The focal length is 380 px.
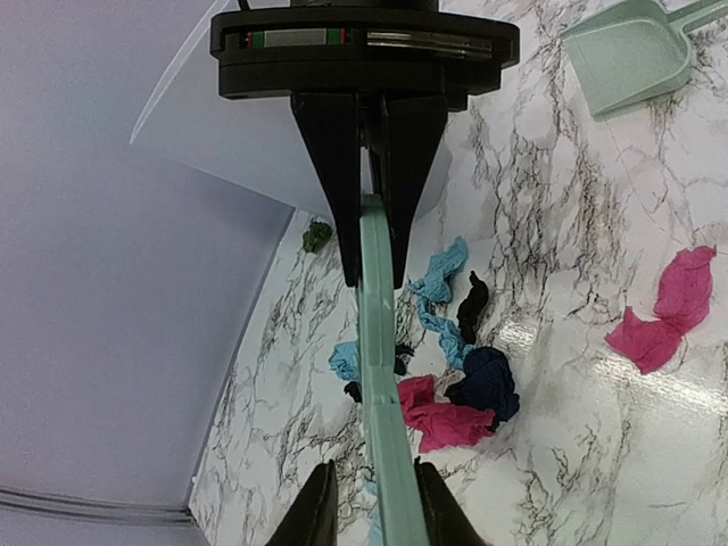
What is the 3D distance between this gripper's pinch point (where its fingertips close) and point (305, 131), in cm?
10.5

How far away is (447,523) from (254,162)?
0.967 feet

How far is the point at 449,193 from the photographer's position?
0.40 metres

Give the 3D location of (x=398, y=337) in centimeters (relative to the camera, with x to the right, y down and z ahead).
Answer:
(2.8, 5.8, 38.8)

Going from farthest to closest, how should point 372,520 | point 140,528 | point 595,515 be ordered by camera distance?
point 140,528 > point 372,520 > point 595,515

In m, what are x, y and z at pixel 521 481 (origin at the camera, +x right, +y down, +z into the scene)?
(0.118, 0.158, 0.258)

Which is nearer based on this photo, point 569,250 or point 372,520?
point 569,250

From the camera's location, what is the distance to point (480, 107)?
0.41 metres

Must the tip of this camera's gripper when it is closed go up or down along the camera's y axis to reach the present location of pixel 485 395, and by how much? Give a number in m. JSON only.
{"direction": "down", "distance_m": 0.039}

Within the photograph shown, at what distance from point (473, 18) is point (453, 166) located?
1.048 feet

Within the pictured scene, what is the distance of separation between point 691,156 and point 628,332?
0.535ft

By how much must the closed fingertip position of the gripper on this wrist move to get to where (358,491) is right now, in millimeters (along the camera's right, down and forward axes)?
(-14, 164, 261)

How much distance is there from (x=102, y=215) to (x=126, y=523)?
0.54m

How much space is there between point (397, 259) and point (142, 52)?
52.7cm

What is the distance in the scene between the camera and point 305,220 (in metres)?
0.57

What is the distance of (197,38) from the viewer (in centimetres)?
34.0

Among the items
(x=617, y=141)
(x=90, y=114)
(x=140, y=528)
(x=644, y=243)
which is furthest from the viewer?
(x=140, y=528)

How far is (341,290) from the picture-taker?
0.47 m

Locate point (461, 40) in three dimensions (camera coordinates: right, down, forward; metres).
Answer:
(0.029, -0.077, 0.104)

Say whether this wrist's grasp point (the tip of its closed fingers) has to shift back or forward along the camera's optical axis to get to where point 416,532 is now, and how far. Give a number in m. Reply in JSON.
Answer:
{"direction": "back", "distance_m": 0.030}

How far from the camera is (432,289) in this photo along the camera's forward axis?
1.150 feet

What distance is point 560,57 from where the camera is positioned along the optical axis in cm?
35.2

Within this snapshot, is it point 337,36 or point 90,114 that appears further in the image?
point 90,114

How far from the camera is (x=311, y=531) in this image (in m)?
0.06

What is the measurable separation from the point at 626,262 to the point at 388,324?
23.8 cm

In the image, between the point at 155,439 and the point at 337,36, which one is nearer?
the point at 337,36

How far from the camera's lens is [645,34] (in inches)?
11.06
